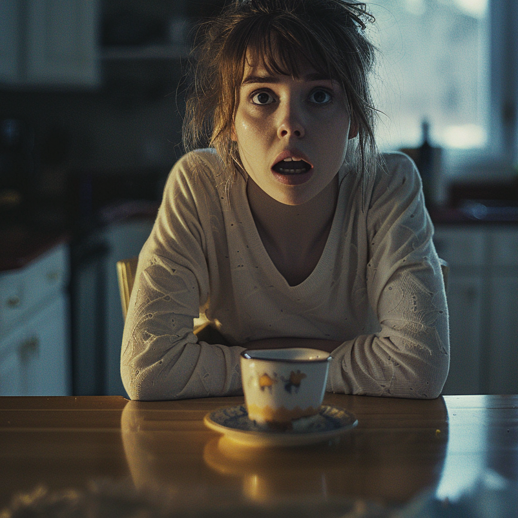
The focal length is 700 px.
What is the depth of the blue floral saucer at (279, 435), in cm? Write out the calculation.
Edge pixels: (203, 423), (357, 423)
True span ~ 15.0 cm
Span in pixels = 357 - 203 = 154 px
Depth = focal length * true span / span in pixels = 700 * 15.0 / 154 = 68.2 cm
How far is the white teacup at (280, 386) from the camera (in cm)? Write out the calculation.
Edge pixels: (242, 386), (326, 386)
True span ~ 8.0 cm
Span in pixels = 326 - 242 = 84 px
Depth = focal length * true span / span in pixels = 700 * 8.0 / 84 = 66.7 cm
